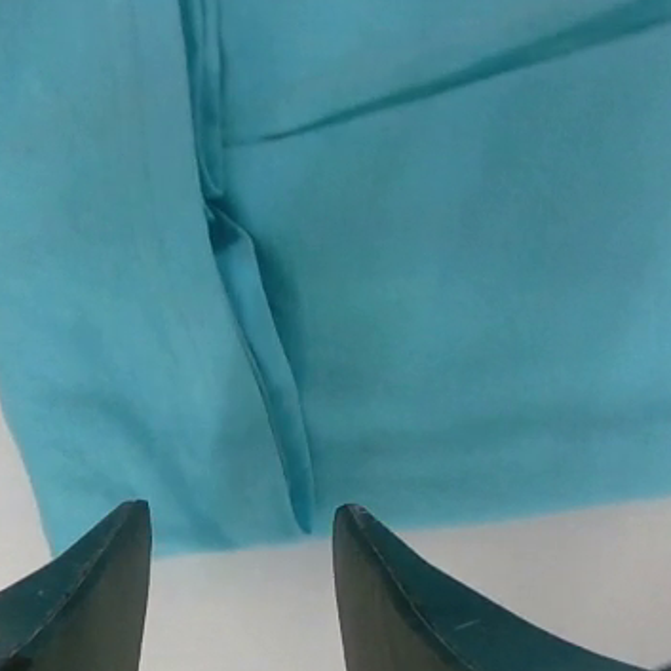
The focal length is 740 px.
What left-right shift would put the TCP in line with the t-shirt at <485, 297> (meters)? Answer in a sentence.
The side-to-side move that centers the gripper on the t-shirt at <485, 297> is 0.067 m to the right.
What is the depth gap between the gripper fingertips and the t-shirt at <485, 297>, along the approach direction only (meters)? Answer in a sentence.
The remaining forward travel before the fingers are even with the t-shirt at <485, 297> is 0.070 m.
